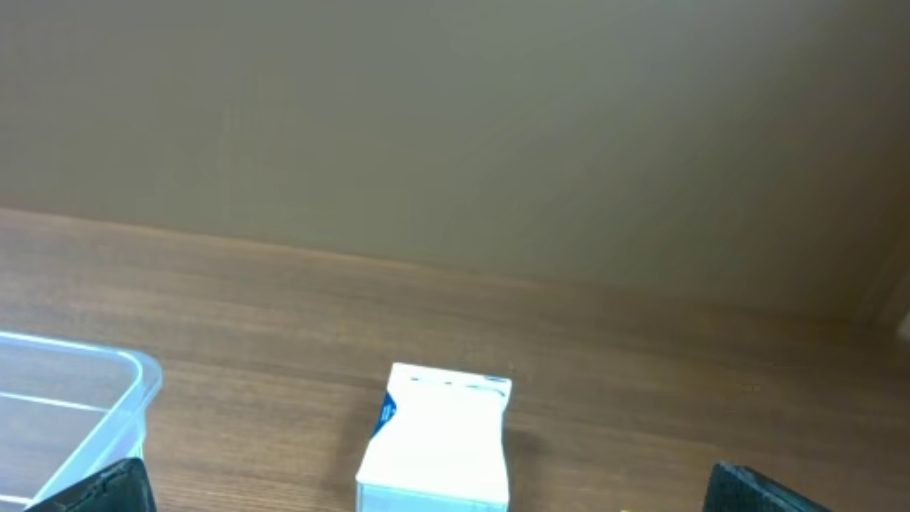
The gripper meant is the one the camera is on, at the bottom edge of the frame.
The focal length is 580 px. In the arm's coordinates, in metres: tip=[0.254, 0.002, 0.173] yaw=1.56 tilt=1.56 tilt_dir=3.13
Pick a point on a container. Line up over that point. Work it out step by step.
Container: pixel (13, 408)
Spot straight below the gripper: below the image
Gap right in the image ≈ -0.186 m
Gap up in the image ≈ 0.141 m
Image right, in the arm's axes = (cos(yaw), sin(yaw)) = (cos(1.56), sin(1.56)) = (0.011, 1.000)
Image up, in the arm's axes = (-sin(yaw), cos(yaw)) = (-1.000, 0.011)
Move = gap right * image right + gap up * image up = -0.186 * (0.011, 1.000) + 0.141 * (-1.000, 0.011) = (-0.143, -0.184) m
Goal = tip + move = (0.254, 0.002) + (-0.143, -0.184) = (0.111, -0.182) m
Length of the move = sqrt((-0.143)^2 + (-0.184)^2) = 0.233 m
Lined up already (within 0.02 m)? 0.233 >= 0.02, so no
